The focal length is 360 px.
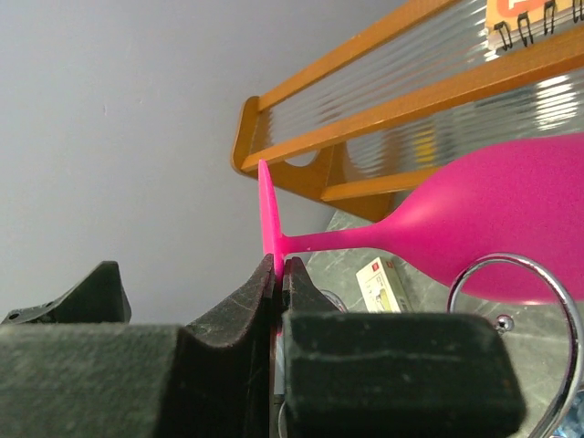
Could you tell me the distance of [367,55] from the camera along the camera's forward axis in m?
0.321

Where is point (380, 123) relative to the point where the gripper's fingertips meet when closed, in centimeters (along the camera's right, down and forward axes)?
(6.5, -8.8, 12.4)

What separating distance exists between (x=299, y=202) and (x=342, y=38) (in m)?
0.309

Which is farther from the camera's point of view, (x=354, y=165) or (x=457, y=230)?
(x=354, y=165)

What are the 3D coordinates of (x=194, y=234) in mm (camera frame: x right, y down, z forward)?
(-195, 35, 673)

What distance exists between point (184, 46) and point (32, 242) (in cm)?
39.6

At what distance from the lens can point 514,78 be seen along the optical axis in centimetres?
19.4

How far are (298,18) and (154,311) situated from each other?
1.975ft

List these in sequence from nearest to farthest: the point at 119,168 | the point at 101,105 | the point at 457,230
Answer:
the point at 457,230
the point at 101,105
the point at 119,168

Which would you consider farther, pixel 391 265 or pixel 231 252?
pixel 231 252

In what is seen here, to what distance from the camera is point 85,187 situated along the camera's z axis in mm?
565

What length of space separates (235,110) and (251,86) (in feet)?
0.158

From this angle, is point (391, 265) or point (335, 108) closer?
point (335, 108)

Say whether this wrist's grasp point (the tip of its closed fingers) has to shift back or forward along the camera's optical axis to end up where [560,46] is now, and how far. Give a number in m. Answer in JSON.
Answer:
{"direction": "forward", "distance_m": 0.029}

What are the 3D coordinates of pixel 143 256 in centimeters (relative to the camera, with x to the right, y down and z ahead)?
(-28.3, 7.4, 65.2)

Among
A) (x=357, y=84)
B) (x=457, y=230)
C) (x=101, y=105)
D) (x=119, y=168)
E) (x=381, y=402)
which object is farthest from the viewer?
(x=119, y=168)

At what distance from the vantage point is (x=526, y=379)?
1.313 feet

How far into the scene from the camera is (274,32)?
574 mm

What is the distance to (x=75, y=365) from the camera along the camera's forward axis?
1.22 inches

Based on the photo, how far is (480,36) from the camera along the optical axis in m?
0.222

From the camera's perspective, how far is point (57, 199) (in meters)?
0.559

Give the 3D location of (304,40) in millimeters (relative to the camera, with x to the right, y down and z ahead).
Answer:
(9, -295, 599)

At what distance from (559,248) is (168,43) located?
0.554 m

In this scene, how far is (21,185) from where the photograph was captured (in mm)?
532

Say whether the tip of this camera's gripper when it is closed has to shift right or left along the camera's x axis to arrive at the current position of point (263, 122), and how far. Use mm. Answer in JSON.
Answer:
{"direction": "left", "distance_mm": 44}

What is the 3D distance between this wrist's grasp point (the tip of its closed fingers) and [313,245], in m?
0.011

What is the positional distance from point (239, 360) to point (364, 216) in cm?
55.9
